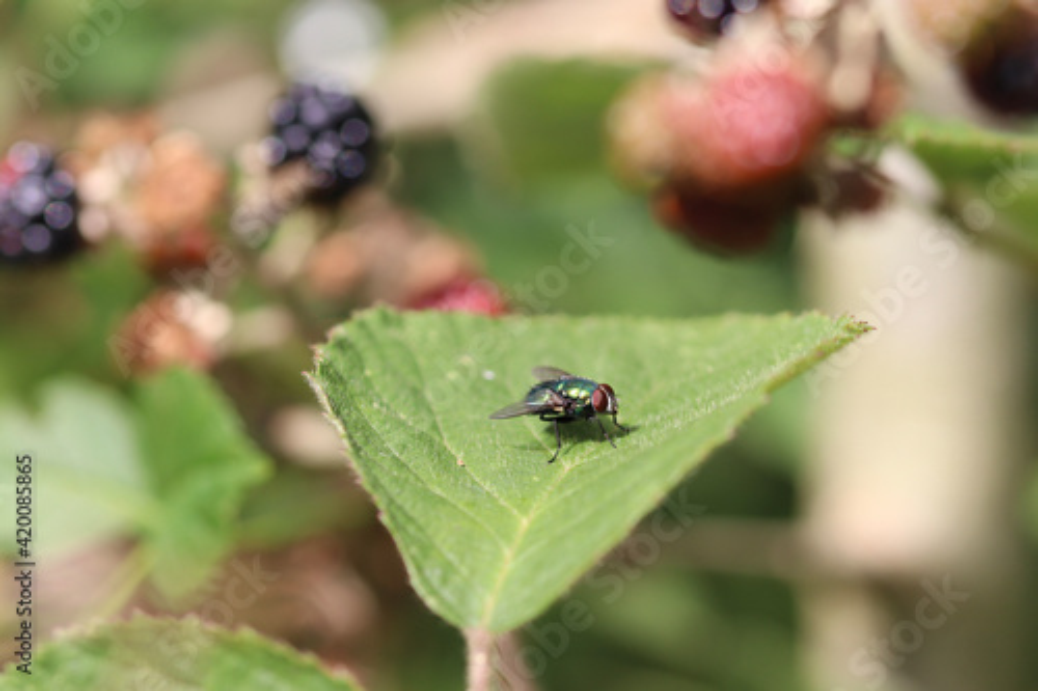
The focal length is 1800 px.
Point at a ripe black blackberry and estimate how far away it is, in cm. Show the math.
Pixel: (322, 140)
Endpoints: (289, 90), (358, 185)
Apparent size = sqrt((358 - 289)**2 + (185 - 90)**2) = 117 px
Physical size ~ 1.3 cm
Depth = focal length * physical size / apparent size = 1800 * 1.3 / 117 = 20.0 cm
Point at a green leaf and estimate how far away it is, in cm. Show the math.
Pixel: (507, 472)
Endpoints: (362, 480), (864, 326)
Apparent size = sqrt((864 - 362)**2 + (480 - 326)**2) = 525 px
Physical size ~ 4.2 cm
Depth = focal length * physical size / apparent size = 1800 * 4.2 / 525 = 14.4 cm
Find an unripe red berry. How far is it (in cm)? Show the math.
Pixel: (748, 125)
Endpoints: (675, 146), (825, 102)
Apparent size = sqrt((825 - 675)**2 + (146 - 102)**2) = 156 px
Physical size ~ 1.5 cm
Depth = focal length * physical size / apparent size = 1800 * 1.5 / 156 = 17.3 cm
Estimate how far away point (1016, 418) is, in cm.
22.3
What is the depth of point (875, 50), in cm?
17.2
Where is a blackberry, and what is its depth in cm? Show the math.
Pixel: (719, 220)
Endpoints: (652, 208), (777, 231)
Apparent size = sqrt((777 - 652)**2 + (231 - 208)**2) = 127 px
Physical size ~ 1.3 cm
Depth = focal length * physical size / apparent size = 1800 * 1.3 / 127 = 18.4 cm
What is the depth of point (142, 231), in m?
0.189
